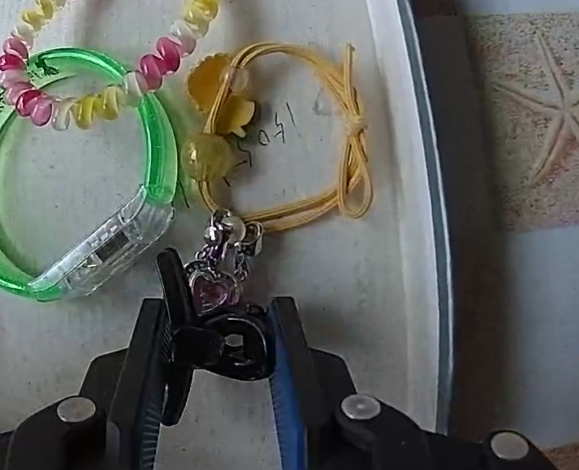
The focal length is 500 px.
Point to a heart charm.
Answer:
(212,289)

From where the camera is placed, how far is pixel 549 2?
0.131 metres

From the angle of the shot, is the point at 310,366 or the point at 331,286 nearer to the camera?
the point at 310,366

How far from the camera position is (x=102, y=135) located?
14.2cm

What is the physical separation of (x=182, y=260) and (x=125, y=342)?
31 millimetres

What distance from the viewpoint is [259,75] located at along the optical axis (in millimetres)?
137

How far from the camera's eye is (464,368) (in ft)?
0.436

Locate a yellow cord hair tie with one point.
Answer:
(308, 122)

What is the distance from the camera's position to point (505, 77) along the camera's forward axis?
5.26 inches

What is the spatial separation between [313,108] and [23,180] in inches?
3.73

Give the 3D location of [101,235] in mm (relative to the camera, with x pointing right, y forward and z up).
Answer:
(-48, 123, -1)

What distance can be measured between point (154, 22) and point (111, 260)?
76 mm

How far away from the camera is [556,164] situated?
131mm

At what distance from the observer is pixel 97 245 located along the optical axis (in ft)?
0.405

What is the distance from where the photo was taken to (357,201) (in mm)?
131

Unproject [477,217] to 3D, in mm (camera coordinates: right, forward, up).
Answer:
(53, 134, 4)

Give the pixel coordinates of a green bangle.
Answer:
(58,162)

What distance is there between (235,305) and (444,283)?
0.179ft

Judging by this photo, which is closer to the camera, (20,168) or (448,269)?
(448,269)

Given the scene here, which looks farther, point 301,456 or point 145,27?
point 145,27

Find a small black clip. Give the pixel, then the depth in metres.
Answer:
(232, 349), 0.123 metres
